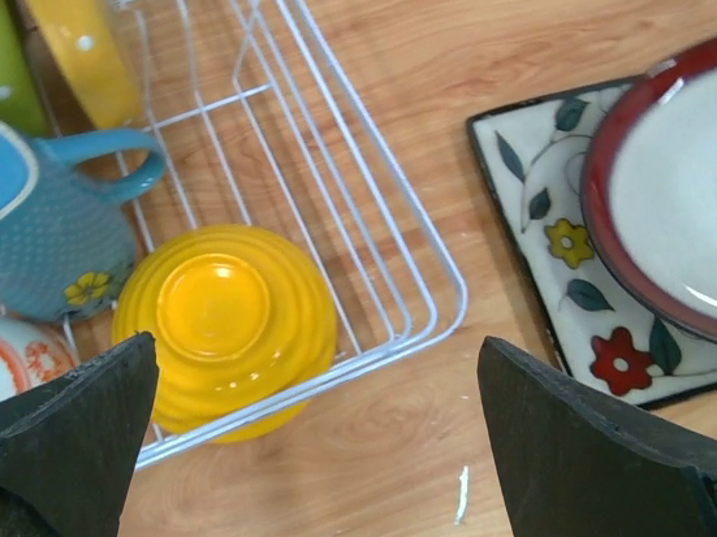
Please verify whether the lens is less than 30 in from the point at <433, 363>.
yes
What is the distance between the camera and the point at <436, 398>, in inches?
13.4 in
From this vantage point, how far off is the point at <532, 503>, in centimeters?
11.4 cm
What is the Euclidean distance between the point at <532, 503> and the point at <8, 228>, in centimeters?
22.1 cm
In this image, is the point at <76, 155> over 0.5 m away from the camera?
no
